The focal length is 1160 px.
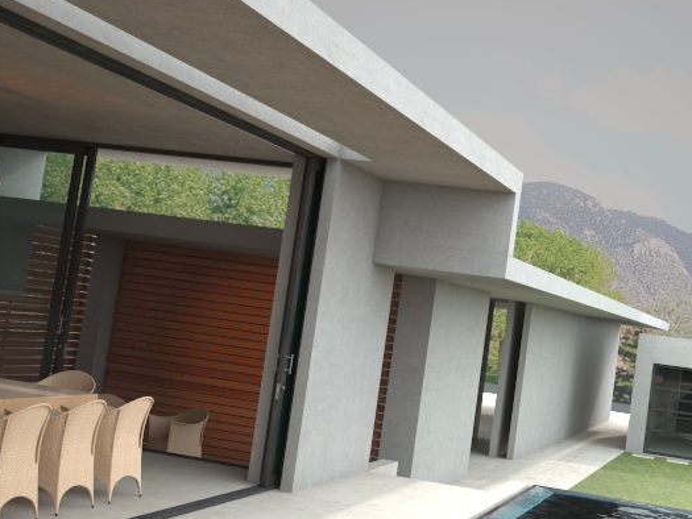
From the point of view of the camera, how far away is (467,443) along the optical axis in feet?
59.4

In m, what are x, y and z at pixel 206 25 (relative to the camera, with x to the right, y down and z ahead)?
(-0.76, -1.28, 6.45)

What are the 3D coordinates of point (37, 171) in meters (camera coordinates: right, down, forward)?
(-3.46, -1.00, 13.52)

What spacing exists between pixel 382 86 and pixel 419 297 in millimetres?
7746

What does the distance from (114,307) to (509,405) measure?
346 inches

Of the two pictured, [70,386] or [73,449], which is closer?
[73,449]

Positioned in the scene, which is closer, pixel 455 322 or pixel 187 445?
pixel 187 445

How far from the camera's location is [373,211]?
12.6 m

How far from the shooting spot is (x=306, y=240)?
11.5m

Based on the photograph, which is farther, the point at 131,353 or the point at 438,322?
the point at 131,353

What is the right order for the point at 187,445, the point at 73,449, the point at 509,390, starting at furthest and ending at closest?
the point at 509,390, the point at 187,445, the point at 73,449

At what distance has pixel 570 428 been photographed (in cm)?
2848

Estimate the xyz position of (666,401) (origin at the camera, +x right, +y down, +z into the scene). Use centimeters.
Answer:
(751, 333, 2687)

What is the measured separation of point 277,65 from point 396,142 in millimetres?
2751

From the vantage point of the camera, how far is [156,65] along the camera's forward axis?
803 cm

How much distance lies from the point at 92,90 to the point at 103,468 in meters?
3.03

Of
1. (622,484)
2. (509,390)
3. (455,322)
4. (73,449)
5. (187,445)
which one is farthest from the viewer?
(509,390)

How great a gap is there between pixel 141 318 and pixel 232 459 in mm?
2438

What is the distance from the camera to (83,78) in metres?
8.89

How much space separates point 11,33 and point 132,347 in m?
10.00

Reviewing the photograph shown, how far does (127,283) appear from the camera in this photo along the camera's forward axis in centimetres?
1724

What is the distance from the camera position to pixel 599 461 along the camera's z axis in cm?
2360

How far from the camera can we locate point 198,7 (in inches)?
238
